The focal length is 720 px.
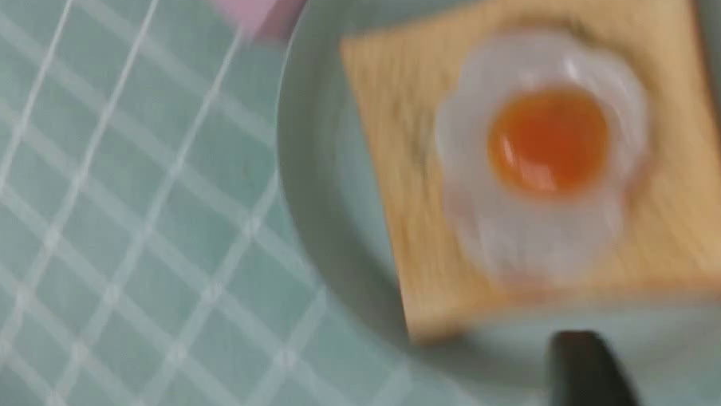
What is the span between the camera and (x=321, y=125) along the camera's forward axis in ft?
0.927

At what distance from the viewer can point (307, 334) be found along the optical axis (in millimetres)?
314

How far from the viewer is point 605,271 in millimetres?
223

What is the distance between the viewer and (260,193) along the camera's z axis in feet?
1.043

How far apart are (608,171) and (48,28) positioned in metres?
0.289

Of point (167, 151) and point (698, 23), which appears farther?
point (167, 151)

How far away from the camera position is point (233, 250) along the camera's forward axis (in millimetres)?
328

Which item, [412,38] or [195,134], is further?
[195,134]

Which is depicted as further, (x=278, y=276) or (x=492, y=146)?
(x=278, y=276)

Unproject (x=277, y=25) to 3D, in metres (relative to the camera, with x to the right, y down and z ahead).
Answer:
(-0.030, -0.065, 0.267)

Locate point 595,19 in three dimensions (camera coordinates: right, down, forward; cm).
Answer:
(6.9, -5.4, 21.2)

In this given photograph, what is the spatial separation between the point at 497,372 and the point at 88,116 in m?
0.233

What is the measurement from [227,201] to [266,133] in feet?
0.124

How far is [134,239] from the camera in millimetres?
357

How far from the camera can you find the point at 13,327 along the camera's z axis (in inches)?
16.04

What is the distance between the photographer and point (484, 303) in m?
0.246

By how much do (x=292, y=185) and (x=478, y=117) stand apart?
86 millimetres

